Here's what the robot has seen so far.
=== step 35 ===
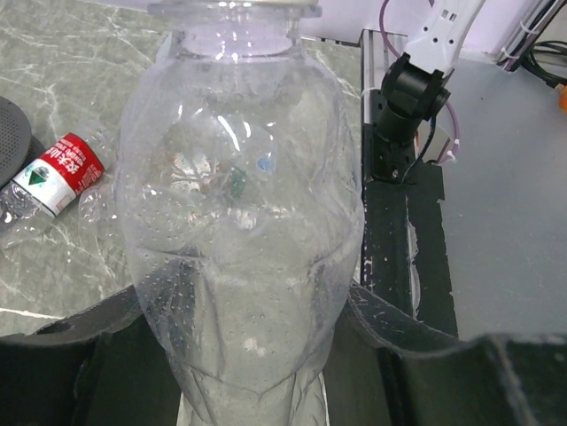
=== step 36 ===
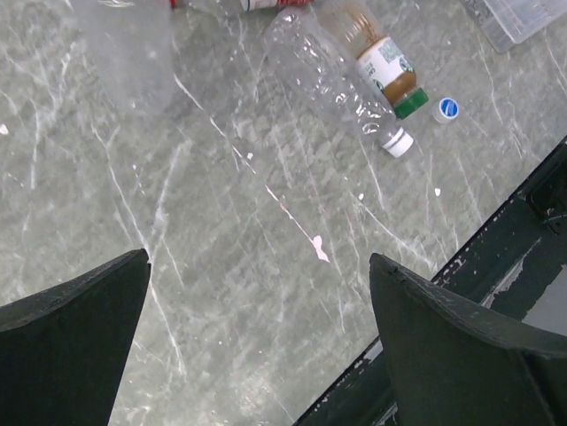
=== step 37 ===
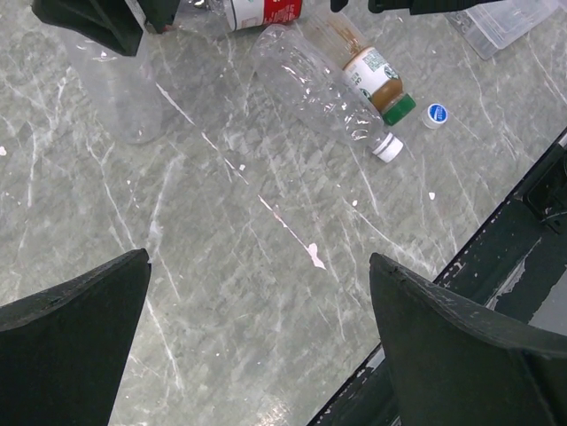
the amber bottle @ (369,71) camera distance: 18.2 in.
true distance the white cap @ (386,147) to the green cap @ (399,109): 2.3 in.
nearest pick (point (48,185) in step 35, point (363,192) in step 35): Point (48,185) in step 35.
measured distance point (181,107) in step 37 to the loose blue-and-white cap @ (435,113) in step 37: 12.9 in.
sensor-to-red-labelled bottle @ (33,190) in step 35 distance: 17.4 in.
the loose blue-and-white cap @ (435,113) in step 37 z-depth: 20.1 in.
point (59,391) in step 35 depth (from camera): 2.1 in.
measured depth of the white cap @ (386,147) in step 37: 17.8 in.
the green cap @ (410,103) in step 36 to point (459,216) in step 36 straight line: 6.2 in.
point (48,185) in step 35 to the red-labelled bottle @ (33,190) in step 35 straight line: 0.7 in.
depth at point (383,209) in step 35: 21.9 in.
